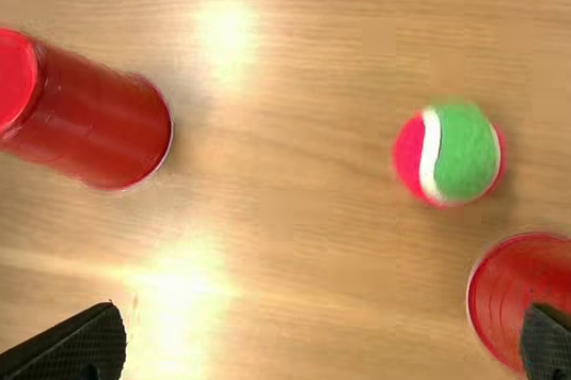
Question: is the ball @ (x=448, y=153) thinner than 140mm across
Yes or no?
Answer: Yes

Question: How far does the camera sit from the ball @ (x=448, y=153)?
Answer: 23.4cm

